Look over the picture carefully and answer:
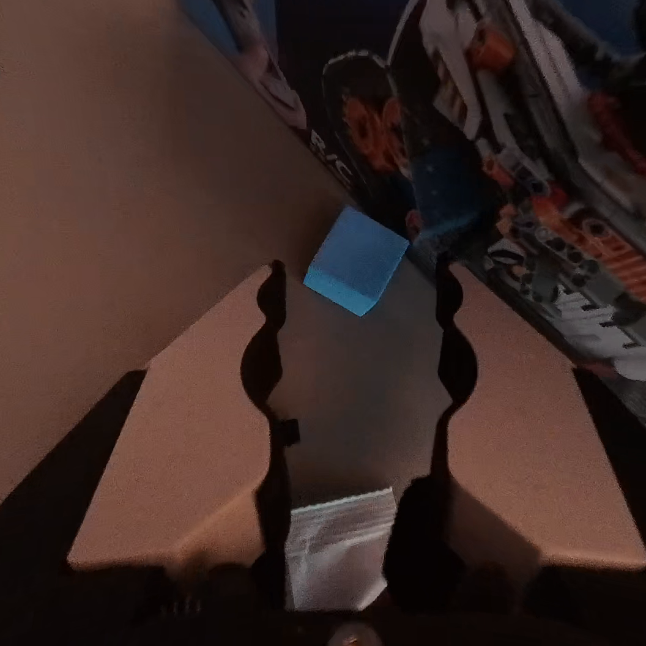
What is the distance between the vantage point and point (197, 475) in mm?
74

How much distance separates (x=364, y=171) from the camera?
15.9 cm

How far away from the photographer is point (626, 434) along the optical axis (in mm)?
76

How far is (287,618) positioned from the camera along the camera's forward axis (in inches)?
2.10

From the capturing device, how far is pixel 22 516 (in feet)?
0.23

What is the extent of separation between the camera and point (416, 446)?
0.18 metres

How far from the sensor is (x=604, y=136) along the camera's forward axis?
73 millimetres

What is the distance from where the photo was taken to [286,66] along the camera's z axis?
0.492 feet

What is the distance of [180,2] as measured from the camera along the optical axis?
0.636 ft
